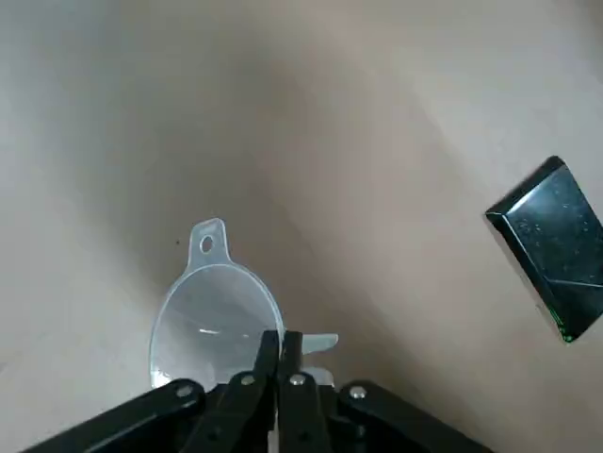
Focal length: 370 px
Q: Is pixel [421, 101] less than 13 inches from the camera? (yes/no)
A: no
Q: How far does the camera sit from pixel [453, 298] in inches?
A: Estimated at 17.5 inches.
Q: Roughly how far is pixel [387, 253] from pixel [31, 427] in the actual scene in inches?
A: 15.6 inches
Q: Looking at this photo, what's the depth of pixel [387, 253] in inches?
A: 16.8 inches, roughly.
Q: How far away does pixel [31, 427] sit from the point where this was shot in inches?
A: Pixel [31, 427] sits about 13.5 inches away.
